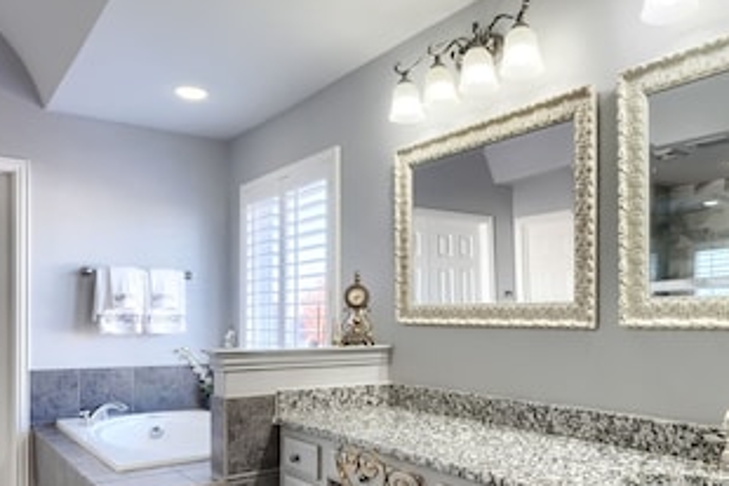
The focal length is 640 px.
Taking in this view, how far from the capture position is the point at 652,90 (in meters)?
1.86

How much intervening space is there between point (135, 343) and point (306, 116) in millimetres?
1787

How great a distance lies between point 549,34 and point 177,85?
83.8 inches

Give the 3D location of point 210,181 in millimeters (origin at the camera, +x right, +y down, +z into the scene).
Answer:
(-997, -379, 4597)

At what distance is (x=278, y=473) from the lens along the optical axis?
8.37ft

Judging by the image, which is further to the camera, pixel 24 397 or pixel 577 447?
pixel 24 397

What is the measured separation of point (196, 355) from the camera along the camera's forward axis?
14.4 feet

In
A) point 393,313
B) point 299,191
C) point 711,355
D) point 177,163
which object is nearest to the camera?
point 711,355

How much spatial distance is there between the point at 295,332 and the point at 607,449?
2.27 metres

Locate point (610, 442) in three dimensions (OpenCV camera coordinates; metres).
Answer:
(0.76, 0.62, 1.84)

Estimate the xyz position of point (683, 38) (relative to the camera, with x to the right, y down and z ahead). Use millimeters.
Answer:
(916, -578, 1801)

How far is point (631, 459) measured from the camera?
1.65 metres

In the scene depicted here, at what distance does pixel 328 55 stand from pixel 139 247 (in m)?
1.90

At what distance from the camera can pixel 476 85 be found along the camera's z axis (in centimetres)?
238

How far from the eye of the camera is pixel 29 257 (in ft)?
12.9

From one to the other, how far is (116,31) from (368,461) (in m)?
2.18

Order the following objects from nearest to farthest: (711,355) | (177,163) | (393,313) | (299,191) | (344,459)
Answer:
(711,355), (344,459), (393,313), (299,191), (177,163)

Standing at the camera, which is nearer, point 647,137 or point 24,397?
point 647,137

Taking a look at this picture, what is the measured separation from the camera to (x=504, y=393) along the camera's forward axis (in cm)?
230

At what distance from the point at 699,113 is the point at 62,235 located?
140 inches

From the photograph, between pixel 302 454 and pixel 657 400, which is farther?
pixel 302 454

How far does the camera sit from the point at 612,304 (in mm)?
1933

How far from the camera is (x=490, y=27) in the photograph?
2433mm
